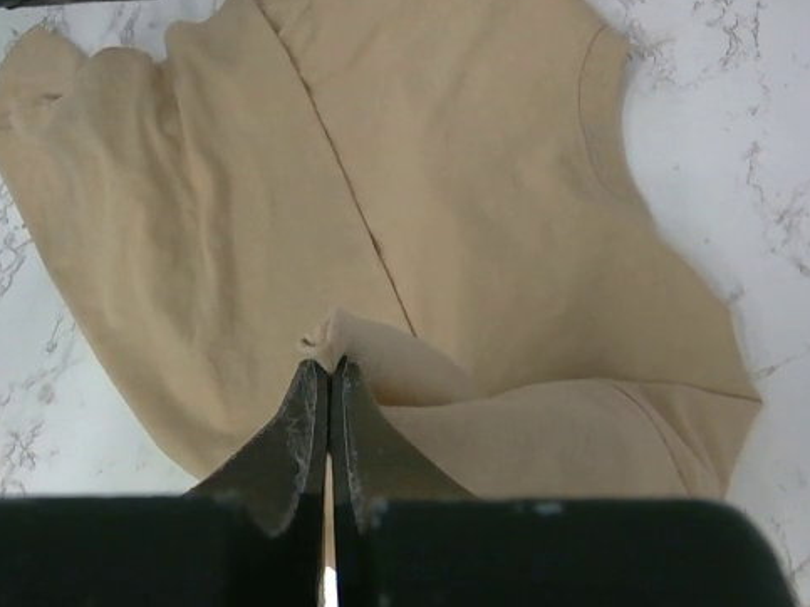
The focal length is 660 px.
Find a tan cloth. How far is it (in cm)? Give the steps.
Position in the image: (379, 138)
Opposite edges: (112, 375), (617, 119)
Span in the image = sqrt((617 - 112)^2 + (375 - 119)^2) = 566 px
Physical span: about 31.3 cm
Depth = focal length * physical span / span in the image = 660 * 31.3 / 566 = 36.5 cm
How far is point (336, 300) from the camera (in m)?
0.355
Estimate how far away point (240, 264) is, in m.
0.381
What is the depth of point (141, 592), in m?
0.031
